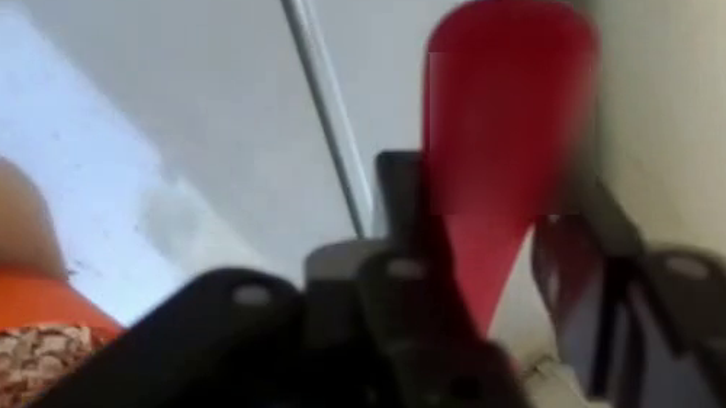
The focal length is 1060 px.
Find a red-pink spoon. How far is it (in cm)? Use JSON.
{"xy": [510, 108], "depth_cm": 14.4}
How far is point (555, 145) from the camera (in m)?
0.149
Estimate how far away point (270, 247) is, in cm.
40.4
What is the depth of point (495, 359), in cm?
10.2
